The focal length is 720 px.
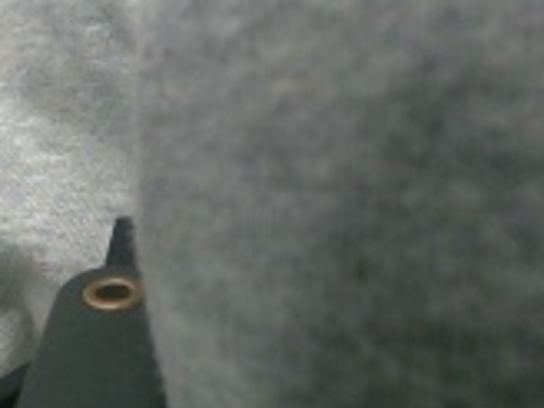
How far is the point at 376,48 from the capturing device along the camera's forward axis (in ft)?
0.176

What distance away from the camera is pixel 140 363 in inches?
3.10

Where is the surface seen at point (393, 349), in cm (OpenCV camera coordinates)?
(0.9, 1.1, 5.7)

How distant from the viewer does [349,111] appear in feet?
0.181

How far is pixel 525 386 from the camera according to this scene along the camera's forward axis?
2.17 inches

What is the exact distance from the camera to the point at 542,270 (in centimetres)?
5.3

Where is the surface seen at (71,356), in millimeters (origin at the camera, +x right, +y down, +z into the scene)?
(-22, 17, 79)

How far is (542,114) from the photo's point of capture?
0.052 m

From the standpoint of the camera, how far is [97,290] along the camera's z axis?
9.2cm

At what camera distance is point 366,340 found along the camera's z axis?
0.058 meters

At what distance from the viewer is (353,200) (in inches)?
2.21

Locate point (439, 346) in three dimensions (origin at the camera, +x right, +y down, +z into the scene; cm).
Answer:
(1.2, 1.0, 5.6)
